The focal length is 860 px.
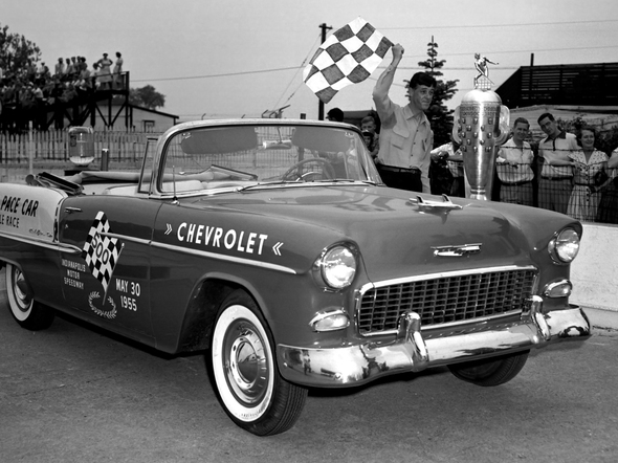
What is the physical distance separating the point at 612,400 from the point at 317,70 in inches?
161

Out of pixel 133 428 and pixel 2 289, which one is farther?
pixel 2 289

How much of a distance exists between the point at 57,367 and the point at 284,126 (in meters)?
1.97

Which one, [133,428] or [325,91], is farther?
[325,91]

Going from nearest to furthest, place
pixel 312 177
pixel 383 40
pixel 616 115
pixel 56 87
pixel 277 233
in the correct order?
pixel 277 233, pixel 312 177, pixel 383 40, pixel 616 115, pixel 56 87

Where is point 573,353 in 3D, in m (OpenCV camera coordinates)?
(1.70, 0.79, 5.51)

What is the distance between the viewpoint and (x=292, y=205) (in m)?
4.20

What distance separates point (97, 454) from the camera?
371cm

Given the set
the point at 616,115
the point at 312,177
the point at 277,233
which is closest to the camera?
the point at 277,233

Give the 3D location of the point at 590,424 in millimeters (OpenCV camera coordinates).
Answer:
(1339, 920, 4084)

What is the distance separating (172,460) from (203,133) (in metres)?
1.95

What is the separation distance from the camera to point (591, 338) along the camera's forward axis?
599 centimetres

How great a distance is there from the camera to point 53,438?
390 cm

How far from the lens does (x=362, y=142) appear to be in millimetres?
5274

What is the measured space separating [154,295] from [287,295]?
3.64ft

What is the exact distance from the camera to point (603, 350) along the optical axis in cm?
565

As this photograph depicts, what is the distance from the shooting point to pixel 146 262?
4551mm

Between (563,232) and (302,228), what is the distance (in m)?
1.54

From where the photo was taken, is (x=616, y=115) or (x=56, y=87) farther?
(x=56, y=87)

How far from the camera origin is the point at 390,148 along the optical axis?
6.72 meters

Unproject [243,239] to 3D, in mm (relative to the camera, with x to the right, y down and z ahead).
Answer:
(-296, 35, 3886)

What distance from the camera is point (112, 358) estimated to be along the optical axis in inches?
211

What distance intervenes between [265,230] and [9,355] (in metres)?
2.47
